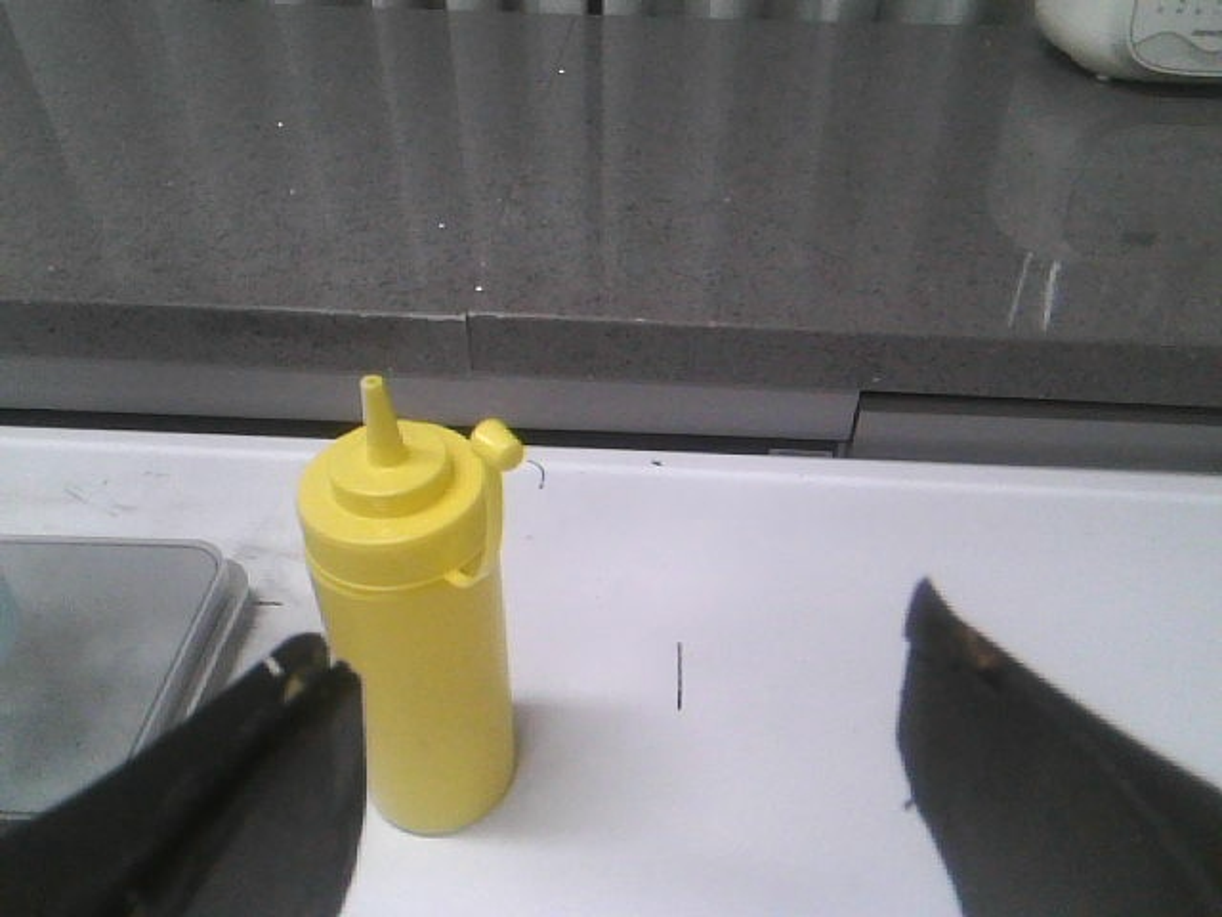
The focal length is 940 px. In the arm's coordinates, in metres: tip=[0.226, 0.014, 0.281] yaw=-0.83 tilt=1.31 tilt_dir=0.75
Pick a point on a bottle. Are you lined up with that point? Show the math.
Bottle: pixel (401, 497)
Where the gripper would land if lowered vertically: below the picture
Gap right in the picture ≈ -0.067 m
Gap up in the picture ≈ 0.141 m
Picture right, in the arm's axes = (cos(yaw), sin(yaw)) = (cos(-0.83), sin(-0.83)) = (0.675, -0.738)
Picture up, in the arm's axes = (-sin(yaw), cos(yaw)) = (0.738, 0.675)
Move = gap right * picture right + gap up * picture up = -0.067 * (0.675, -0.738) + 0.141 * (0.738, 0.675) = (0.059, 0.145) m
New position = tip + move = (0.226, 0.014) + (0.059, 0.145) = (0.285, 0.159) m
Length of the move = sqrt(0.059^2 + 0.145^2) = 0.157 m
Lined up (within 0.02 m)? 0.157 >= 0.02, so no
